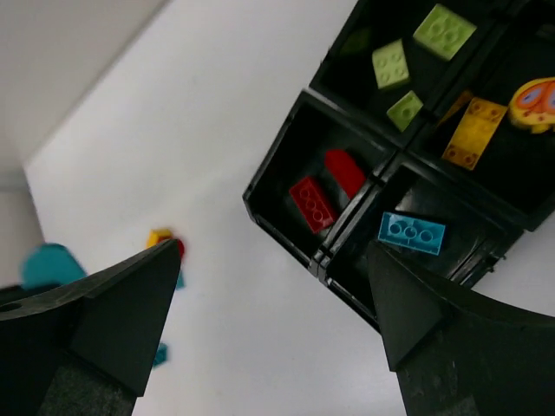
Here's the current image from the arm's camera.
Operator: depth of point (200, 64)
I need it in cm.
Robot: Depth: 52.4 centimeters.
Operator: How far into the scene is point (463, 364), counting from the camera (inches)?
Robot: Point (463, 364) sits about 2.7 inches away.
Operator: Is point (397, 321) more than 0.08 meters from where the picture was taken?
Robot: yes
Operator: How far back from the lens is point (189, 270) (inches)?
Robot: It's 22.1 inches away.
